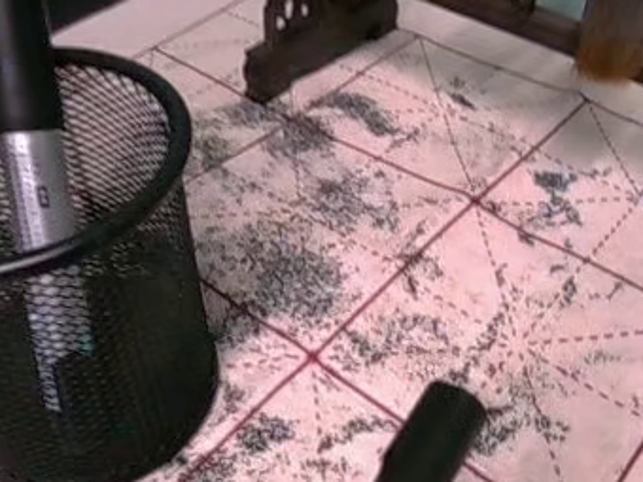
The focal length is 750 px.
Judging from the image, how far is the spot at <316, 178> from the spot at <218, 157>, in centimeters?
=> 4.6 centimeters
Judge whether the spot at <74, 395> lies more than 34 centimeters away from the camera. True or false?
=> false
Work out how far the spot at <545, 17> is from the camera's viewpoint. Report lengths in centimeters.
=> 29.7 centimeters
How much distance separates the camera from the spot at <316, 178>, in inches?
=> 12.5 inches
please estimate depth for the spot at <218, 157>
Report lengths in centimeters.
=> 32.9 centimeters
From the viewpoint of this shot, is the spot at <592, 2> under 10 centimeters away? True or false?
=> false
